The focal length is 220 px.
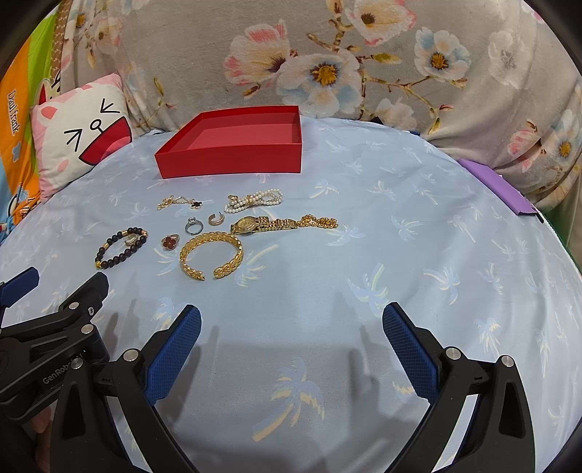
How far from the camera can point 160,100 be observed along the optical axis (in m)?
0.50

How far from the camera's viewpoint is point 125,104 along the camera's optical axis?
47.2 cm

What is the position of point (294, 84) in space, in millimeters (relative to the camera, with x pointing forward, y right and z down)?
(479, 5, -417)

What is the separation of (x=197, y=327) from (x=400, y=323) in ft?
0.33

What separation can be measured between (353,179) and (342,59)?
366 mm

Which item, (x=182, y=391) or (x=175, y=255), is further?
(x=175, y=255)

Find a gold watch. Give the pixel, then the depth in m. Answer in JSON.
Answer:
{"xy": [255, 223], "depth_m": 0.224}

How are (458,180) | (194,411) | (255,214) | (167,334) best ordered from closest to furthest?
(167,334)
(194,411)
(255,214)
(458,180)

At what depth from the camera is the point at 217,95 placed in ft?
1.67

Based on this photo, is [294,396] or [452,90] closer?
[294,396]

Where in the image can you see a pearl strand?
(255, 199)

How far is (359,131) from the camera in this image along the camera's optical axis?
1.501 feet

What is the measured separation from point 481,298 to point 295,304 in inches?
7.32

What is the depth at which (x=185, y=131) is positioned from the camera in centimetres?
39.2

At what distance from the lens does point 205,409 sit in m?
0.10

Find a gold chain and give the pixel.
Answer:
(319,221)

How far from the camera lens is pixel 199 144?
42.5cm

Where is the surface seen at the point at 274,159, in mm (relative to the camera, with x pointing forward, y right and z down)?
(317, -27, -126)

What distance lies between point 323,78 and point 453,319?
0.58 m

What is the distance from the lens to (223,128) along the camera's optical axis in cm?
48.5
